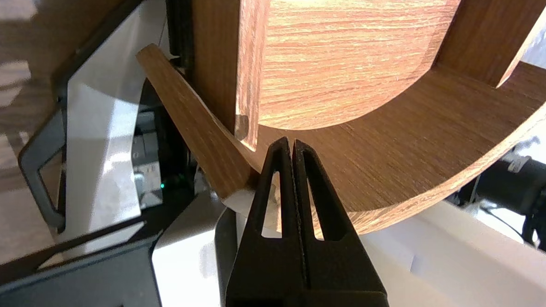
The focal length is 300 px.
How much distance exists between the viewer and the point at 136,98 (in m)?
0.419

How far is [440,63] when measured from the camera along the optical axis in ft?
0.998

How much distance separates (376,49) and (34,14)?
569 millimetres

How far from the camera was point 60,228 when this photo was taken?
50.7cm

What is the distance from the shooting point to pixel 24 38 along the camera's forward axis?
50.6cm

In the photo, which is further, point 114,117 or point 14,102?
point 14,102

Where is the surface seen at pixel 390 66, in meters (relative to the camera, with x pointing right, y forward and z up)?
(0.101, 0.263, 0.075)

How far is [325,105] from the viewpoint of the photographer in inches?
9.22

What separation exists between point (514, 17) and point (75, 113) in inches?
19.35

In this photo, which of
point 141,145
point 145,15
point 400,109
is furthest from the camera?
point 141,145

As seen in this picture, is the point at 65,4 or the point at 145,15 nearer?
the point at 145,15

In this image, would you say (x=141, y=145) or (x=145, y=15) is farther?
(x=141, y=145)

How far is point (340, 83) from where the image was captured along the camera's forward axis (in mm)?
236

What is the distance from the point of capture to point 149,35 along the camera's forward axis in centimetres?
38.1

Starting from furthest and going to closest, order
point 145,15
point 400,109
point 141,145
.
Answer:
point 141,145 → point 145,15 → point 400,109

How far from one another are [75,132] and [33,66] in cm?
24.0

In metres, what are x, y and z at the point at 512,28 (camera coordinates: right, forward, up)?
(0.204, 0.261, 0.107)

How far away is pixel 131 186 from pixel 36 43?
30.9cm

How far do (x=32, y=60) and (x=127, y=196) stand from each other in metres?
0.306

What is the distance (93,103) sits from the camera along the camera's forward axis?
1.298 feet

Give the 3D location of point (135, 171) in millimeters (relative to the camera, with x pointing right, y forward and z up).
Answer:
(-232, 501, -30)

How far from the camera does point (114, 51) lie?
37.4 centimetres
